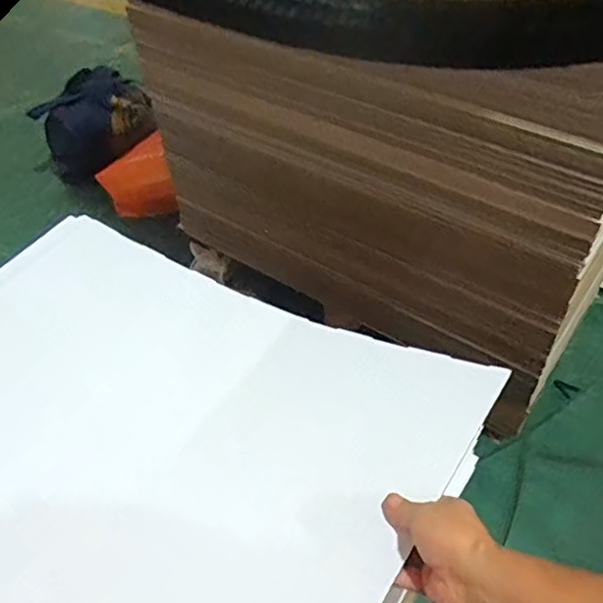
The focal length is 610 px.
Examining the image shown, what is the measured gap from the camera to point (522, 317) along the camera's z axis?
0.825m

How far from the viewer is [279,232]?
1.075m

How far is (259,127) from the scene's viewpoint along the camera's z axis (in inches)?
36.30

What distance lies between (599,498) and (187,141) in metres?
0.906

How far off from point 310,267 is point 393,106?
15.25 inches

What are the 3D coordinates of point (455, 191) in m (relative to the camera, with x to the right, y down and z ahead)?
(0.190, -0.136, 0.754)

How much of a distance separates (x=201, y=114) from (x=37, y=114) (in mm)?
674

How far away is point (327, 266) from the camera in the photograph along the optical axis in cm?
104.2

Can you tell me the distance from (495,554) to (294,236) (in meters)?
0.718

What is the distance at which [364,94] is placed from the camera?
75.8 cm

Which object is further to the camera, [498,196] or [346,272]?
[346,272]

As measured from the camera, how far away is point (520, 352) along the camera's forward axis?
87.0 cm

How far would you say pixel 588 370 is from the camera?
3.699 ft

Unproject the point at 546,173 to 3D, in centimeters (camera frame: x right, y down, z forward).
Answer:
(26.5, -13.9, 66.3)

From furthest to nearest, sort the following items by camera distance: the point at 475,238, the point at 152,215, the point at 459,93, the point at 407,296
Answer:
the point at 152,215 → the point at 407,296 → the point at 475,238 → the point at 459,93

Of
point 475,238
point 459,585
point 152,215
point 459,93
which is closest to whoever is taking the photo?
point 459,585

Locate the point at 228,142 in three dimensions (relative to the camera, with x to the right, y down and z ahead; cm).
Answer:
(-12.0, -26.0, 100.1)

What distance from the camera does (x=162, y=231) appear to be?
1.397 metres

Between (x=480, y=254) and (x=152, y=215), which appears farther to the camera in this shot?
(x=152, y=215)

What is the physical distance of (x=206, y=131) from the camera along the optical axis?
40.04 inches

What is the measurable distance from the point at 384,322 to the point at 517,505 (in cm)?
35.1

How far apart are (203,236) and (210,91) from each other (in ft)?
1.146

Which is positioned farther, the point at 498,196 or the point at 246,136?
the point at 246,136
